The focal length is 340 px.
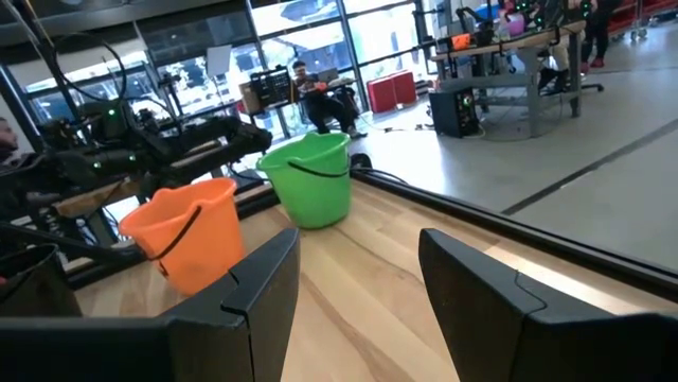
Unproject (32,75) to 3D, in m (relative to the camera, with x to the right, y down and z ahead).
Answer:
(-3.288, -1.228, 3.679)

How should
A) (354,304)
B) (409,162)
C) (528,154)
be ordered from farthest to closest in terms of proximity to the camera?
1. (409,162)
2. (528,154)
3. (354,304)

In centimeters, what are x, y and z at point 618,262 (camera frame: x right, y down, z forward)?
(27.1, 7.0, 32.9)

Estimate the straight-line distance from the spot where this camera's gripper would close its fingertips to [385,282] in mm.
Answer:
326

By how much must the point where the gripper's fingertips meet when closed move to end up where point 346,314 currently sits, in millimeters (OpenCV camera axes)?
(0, 120, 275)

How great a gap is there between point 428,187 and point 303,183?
93.23 inches

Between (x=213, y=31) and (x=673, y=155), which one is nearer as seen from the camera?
(x=673, y=155)

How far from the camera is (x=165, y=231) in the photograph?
1.406 ft

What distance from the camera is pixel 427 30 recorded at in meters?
4.62

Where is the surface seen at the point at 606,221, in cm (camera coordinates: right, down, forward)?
(140.1, 16.2, 177.3)

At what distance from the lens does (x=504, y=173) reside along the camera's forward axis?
2633 mm

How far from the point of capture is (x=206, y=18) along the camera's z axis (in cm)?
444.1

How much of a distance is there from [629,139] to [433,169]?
145.7 centimetres

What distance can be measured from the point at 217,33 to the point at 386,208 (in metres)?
4.73

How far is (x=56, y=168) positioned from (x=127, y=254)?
22.5cm

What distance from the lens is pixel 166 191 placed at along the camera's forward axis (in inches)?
22.02

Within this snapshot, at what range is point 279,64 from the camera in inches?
188.98

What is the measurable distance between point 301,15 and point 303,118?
1.45 m

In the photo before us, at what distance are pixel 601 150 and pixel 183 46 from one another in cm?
463.1

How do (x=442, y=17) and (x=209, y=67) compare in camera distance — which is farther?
(x=209, y=67)

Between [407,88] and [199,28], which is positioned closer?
[199,28]

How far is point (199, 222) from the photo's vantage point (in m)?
0.45

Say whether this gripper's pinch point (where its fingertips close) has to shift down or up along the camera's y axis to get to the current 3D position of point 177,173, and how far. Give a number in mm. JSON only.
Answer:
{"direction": "up", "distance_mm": 51}

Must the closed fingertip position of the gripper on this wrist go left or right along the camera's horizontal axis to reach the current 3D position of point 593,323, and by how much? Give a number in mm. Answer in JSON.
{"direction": "right", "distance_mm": 23}

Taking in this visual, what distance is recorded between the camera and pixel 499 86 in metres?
3.35

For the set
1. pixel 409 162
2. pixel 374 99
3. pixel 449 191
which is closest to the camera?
pixel 449 191

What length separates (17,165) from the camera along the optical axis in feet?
1.68
